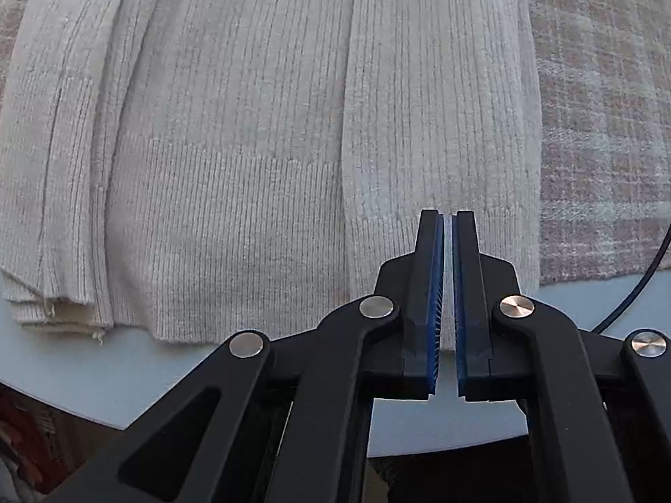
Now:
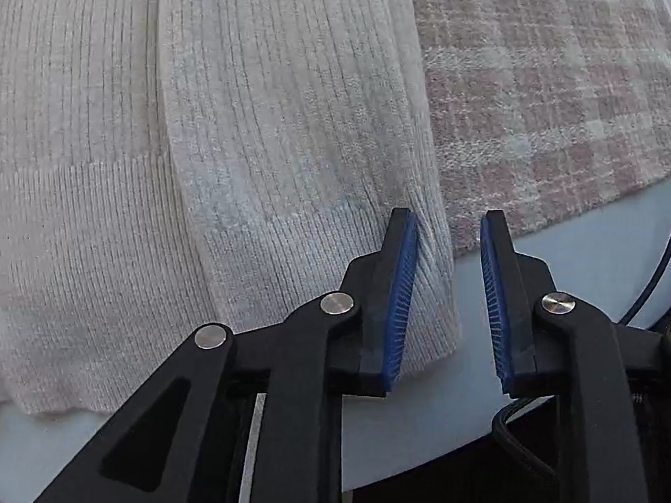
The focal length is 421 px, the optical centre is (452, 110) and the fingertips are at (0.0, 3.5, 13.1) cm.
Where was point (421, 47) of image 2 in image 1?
[545, 125]
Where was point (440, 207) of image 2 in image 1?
[535, 243]
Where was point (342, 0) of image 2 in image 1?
[489, 71]
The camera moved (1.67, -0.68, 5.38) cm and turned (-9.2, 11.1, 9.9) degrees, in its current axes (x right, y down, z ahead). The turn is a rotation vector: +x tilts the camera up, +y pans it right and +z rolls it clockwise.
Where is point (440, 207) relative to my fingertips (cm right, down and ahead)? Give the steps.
Match in image 1: (535, 243)
Lens distortion: too large to triangulate
Depth ≈ 13.7 cm
Right of the camera = (x - centre x) × depth / focal length = (440 - 452) × 13.7 / 421 = -0.4 cm
Down from the camera = (y - centre y) × depth / focal length = (207 - 110) × 13.7 / 421 = 3.2 cm
Offset = (right, down, depth) - fingertips = (-0.4, 3.2, 13.7) - (0.0, 3.5, 13.1) = (-0.4, -0.3, 0.6) cm
Would the fingertips close on that exact spot? maybe
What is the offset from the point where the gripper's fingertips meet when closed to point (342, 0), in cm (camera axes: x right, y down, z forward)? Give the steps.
Match in image 1: (489, 71)
Lens distortion: too large to triangulate
Depth ≈ 13.3 cm
Right of the camera ≈ -3.7 cm
Down from the camera ≈ -3.7 cm
Offset = (right, down, depth) - fingertips = (-3.7, -3.7, 13.3) - (0.0, 3.5, 13.1) = (-3.7, -7.2, 0.2) cm
Would the fingertips close on that exact spot? no
